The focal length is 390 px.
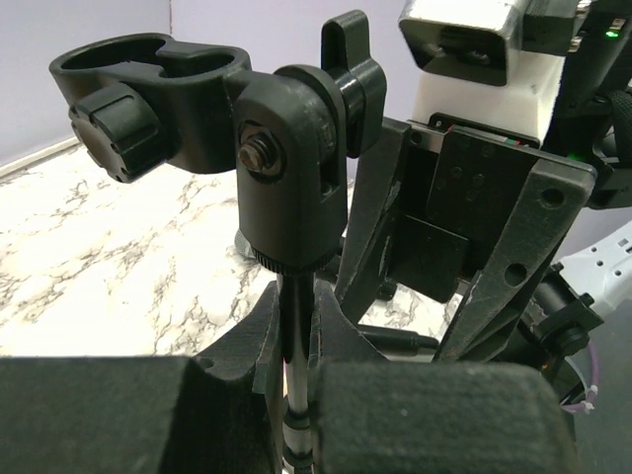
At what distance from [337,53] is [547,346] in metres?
0.46

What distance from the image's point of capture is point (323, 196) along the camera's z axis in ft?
0.25

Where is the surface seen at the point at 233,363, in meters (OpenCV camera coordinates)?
(-0.016, 0.023, 0.073)

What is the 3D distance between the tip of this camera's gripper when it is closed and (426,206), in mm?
83

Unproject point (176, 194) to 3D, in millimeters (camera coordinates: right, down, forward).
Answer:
(-230, -77, 622)

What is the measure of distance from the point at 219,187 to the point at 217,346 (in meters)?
0.60

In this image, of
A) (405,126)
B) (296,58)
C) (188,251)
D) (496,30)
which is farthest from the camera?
(296,58)

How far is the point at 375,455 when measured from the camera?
29 millimetres

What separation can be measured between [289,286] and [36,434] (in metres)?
0.07

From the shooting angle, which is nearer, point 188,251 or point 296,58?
point 188,251

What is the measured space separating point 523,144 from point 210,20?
0.76 meters

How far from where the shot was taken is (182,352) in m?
0.43

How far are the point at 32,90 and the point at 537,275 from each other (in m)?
0.72

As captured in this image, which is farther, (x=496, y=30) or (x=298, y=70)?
(x=496, y=30)

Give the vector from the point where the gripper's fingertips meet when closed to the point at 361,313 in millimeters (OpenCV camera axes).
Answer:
(30, 20, 62)

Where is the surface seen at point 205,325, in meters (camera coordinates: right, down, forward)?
(-0.135, 0.100, 0.460)

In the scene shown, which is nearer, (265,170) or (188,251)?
(265,170)

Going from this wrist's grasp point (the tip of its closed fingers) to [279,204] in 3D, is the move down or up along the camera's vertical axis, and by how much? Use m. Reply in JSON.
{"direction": "up", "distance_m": 0.026}

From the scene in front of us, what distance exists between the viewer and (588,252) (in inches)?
16.50

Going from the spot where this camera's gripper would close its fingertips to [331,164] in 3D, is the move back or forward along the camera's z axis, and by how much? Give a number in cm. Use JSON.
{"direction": "back", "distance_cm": 7.3}

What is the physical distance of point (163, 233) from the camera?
55.3cm

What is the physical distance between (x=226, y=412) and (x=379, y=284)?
0.581ft

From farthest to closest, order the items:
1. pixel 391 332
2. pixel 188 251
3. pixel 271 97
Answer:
pixel 188 251 > pixel 391 332 > pixel 271 97

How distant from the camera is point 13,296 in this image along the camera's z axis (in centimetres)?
43.0

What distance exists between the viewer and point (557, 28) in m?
0.13

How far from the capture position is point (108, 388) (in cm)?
3.2

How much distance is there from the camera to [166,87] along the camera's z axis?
0.07 meters
